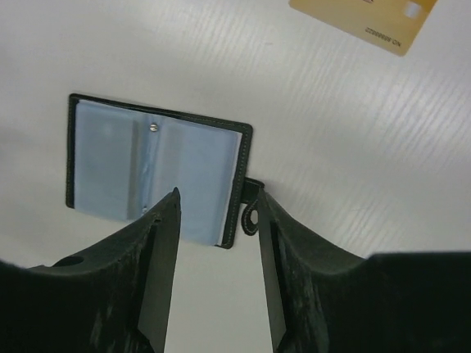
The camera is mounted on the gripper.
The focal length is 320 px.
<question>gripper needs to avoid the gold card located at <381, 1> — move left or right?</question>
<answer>left</answer>
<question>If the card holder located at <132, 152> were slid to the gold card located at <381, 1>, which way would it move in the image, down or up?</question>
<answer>up</answer>
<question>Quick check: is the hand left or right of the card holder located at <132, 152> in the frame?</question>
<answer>right</answer>
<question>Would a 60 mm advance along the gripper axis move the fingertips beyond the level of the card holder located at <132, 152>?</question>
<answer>no</answer>
